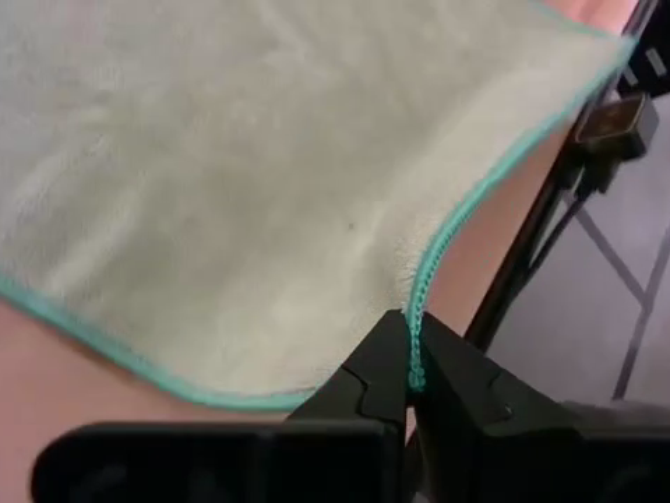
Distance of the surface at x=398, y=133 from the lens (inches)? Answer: Depth: 10.6 inches.
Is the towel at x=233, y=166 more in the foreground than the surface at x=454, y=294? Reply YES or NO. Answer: YES
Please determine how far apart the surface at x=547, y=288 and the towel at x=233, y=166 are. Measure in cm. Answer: Roughly 162.2 centimetres.
